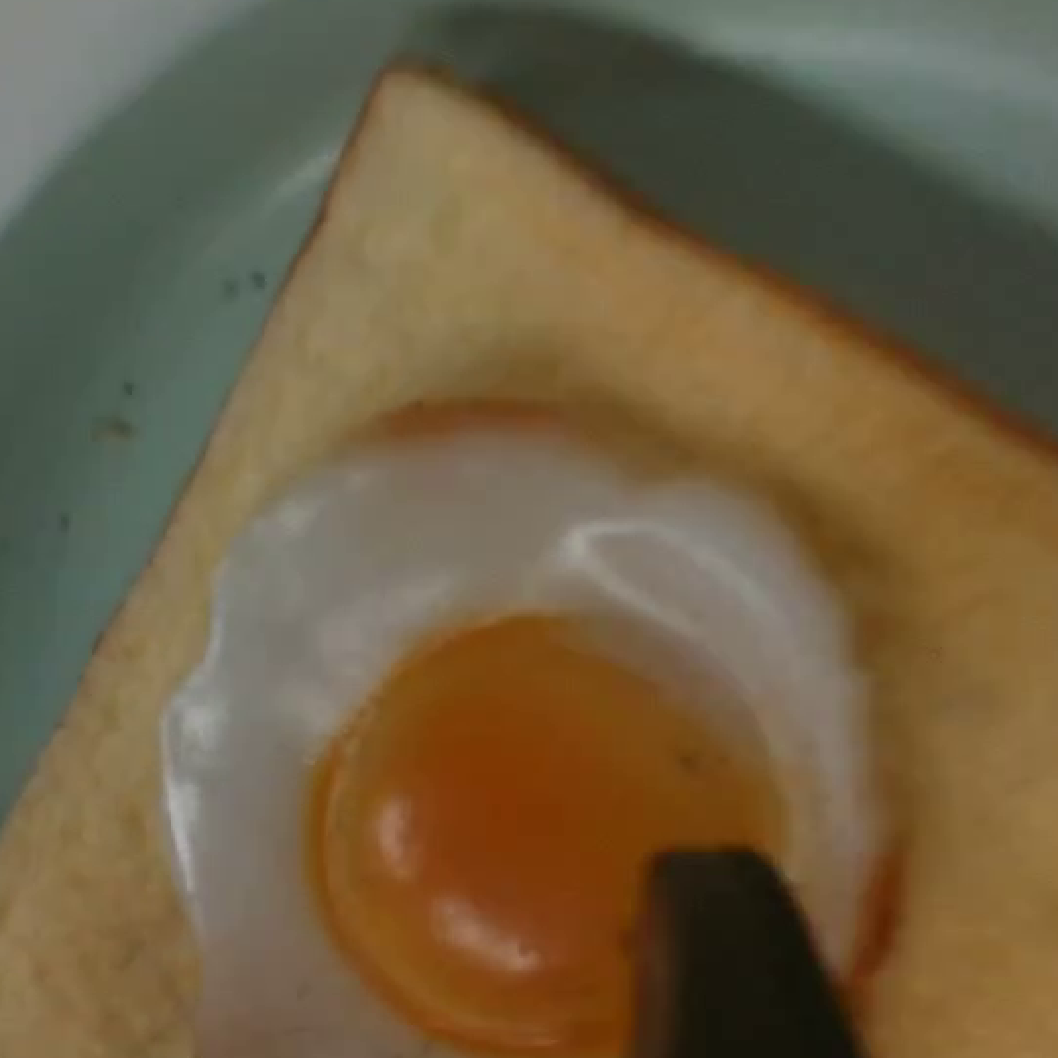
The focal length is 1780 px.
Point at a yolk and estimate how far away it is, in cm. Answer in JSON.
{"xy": [518, 769], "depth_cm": 14.7}
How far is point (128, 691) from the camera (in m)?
0.178
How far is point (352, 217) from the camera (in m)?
0.162
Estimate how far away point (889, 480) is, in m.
0.144
